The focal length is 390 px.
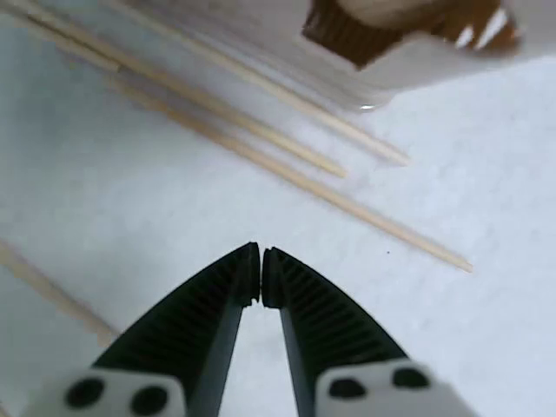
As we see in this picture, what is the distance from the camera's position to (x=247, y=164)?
192mm

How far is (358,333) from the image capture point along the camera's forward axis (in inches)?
3.67

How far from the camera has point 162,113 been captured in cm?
18.7

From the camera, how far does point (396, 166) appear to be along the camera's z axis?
19.5cm

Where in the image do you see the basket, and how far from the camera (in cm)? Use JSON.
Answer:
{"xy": [261, 36], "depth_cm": 15.6}

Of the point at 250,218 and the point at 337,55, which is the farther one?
the point at 250,218

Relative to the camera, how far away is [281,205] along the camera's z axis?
19.6cm

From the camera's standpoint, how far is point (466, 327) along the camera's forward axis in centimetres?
21.0

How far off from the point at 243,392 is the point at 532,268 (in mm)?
166

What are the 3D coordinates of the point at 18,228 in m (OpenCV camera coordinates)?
(-0.132, 0.009, 0.193)

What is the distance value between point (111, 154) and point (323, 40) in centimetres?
11.9

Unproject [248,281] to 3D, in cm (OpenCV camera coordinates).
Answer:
(-1.2, 2.3, 12.3)

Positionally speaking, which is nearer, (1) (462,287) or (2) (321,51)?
(2) (321,51)

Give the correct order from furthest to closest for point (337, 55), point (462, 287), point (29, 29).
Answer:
point (462, 287) > point (29, 29) > point (337, 55)

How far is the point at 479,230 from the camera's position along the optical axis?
0.663 feet

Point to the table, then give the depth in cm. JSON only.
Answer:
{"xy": [131, 218], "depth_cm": 19.4}

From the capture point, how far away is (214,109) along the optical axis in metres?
0.187

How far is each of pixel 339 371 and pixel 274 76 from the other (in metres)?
0.144

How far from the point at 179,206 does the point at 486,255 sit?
0.523 ft
